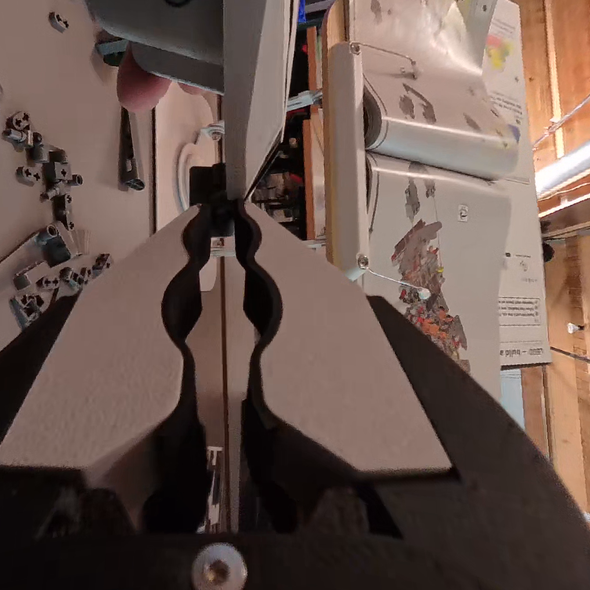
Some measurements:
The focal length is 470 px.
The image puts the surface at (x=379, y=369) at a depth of 8cm.
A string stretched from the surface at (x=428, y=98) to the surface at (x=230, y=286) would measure 34cm.
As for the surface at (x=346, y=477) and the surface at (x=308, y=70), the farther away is the surface at (x=308, y=70).
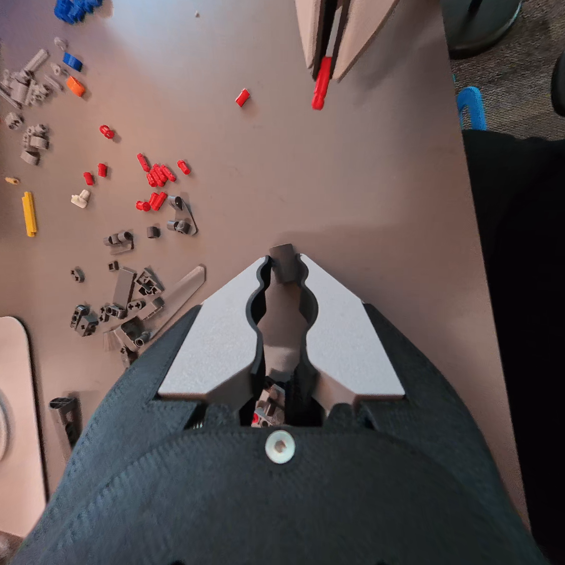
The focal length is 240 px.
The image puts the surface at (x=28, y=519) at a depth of 24cm.
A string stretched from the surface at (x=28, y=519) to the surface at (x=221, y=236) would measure 35cm.
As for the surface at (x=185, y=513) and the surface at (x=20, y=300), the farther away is the surface at (x=20, y=300).
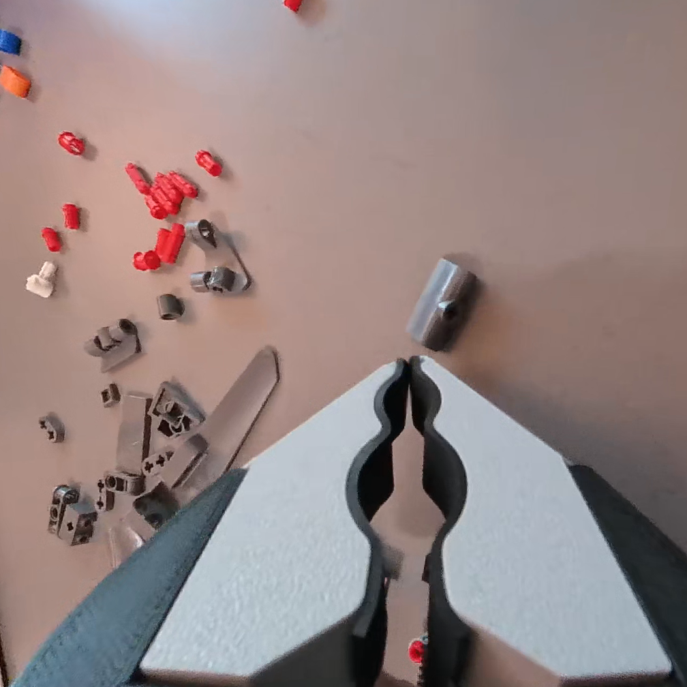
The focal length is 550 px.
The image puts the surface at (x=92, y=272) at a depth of 26cm.
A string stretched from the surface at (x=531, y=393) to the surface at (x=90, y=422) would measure 20cm.
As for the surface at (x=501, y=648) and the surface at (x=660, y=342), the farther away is the surface at (x=660, y=342).
